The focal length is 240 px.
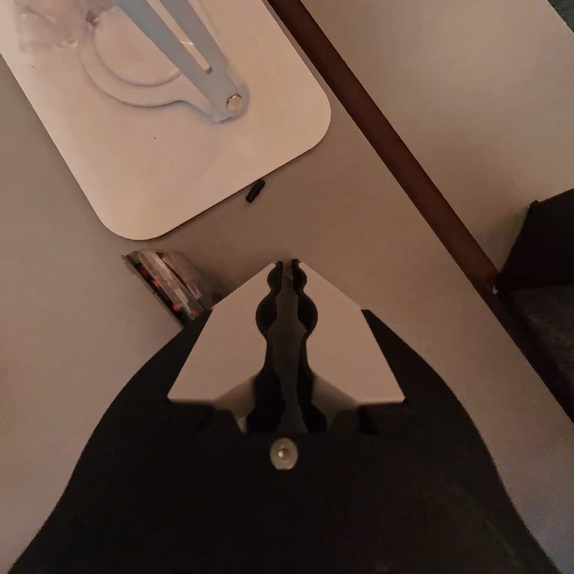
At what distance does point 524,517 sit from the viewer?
14.4cm

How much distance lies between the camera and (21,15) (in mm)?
158

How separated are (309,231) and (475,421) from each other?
0.157 metres

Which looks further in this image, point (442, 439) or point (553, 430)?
point (553, 430)

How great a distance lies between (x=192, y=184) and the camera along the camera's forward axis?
0.509 feet

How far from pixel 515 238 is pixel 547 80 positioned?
0.122 meters

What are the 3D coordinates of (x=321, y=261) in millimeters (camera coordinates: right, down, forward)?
(22, -17, 157)

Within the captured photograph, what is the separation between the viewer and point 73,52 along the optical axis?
0.523ft

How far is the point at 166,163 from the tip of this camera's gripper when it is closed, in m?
0.102

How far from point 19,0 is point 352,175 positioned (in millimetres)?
248

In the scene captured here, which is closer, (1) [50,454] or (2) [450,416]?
(2) [450,416]

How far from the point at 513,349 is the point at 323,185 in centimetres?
16.2

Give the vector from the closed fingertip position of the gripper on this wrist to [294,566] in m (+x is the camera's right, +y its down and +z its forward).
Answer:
(0.001, 0.057, -0.116)

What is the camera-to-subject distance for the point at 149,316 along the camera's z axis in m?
0.150

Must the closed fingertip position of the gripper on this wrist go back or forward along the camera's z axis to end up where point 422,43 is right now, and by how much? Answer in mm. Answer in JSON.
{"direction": "forward", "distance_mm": 21}

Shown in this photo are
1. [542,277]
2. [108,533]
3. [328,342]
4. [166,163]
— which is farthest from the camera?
[166,163]

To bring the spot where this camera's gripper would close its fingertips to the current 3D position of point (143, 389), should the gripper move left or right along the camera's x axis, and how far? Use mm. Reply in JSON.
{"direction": "left", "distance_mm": 39}

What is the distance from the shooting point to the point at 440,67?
0.566ft

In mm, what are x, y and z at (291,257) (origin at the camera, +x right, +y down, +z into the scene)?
(3, -19, 156)

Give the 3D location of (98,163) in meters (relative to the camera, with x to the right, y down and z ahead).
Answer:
(-0.121, -0.079, 0.154)

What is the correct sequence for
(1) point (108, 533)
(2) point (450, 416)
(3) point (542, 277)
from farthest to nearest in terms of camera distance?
(3) point (542, 277), (2) point (450, 416), (1) point (108, 533)

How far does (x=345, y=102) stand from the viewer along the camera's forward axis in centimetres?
16.9

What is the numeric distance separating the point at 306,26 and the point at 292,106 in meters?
0.068

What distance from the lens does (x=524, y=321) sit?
14.8 cm

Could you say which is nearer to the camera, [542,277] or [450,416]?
[450,416]

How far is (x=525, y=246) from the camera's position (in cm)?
15.1

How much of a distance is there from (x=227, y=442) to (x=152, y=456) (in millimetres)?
15
